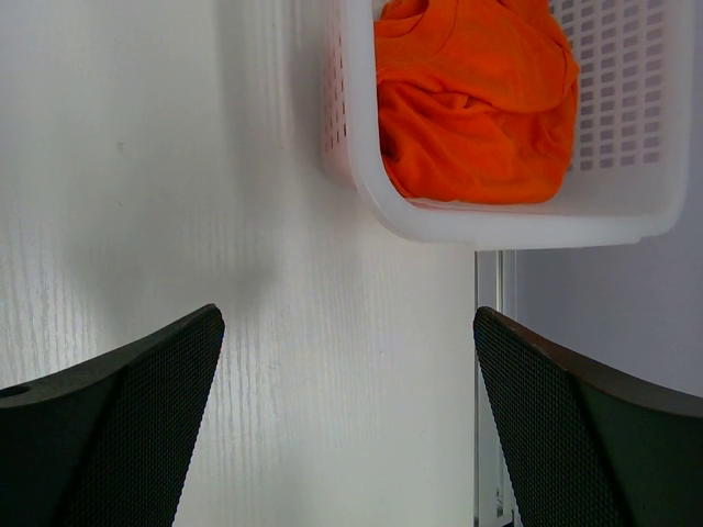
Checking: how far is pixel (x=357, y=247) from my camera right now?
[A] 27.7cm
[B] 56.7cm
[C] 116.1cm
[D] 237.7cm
A
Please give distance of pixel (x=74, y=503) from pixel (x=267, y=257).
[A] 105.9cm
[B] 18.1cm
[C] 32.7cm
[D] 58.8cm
B
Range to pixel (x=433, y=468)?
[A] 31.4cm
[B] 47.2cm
A
